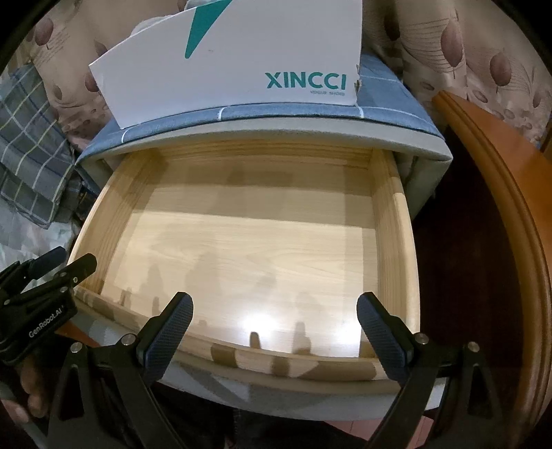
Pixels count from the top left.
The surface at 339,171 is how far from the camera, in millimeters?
Approximately 310 millimeters
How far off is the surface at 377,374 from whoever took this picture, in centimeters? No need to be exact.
Approximately 12 centimeters
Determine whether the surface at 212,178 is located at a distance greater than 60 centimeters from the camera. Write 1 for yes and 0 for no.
0
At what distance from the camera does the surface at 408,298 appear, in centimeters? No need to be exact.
Approximately 15 centimeters
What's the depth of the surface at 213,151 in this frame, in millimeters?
Approximately 328 millimeters
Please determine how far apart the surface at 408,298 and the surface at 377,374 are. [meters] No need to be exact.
Approximately 0.07 meters
